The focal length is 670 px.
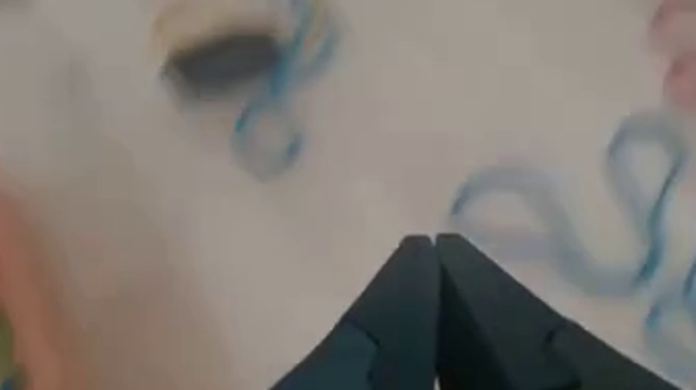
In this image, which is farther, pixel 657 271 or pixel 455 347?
pixel 657 271

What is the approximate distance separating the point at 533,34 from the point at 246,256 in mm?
165

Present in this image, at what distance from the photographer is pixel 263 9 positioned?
1.143 ft

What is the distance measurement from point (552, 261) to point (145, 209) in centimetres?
17.9

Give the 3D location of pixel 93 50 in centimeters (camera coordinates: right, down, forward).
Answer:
(-13.6, -7.8, 36.0)

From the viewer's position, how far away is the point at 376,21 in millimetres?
329

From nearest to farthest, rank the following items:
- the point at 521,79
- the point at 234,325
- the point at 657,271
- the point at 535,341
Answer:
the point at 535,341 < the point at 657,271 < the point at 234,325 < the point at 521,79

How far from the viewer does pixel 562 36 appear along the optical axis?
0.993 ft

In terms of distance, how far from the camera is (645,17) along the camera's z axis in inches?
11.72

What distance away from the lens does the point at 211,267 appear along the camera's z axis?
11.31 inches

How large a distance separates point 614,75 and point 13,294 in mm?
279

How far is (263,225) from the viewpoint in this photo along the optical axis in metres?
0.291

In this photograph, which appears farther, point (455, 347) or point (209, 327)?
point (209, 327)

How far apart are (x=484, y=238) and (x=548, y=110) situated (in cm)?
6.6

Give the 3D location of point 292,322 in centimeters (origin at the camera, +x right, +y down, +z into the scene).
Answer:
(-2.2, 5.0, 26.9)

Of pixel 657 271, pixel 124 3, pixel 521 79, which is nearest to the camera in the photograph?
pixel 657 271

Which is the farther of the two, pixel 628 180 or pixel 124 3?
pixel 124 3

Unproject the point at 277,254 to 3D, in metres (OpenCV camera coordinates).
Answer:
(-0.029, 0.025, 0.283)

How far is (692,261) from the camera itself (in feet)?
0.807

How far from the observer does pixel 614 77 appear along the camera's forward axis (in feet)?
0.944

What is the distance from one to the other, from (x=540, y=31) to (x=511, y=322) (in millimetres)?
254

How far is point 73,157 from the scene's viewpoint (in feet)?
1.082

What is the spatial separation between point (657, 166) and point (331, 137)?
138mm
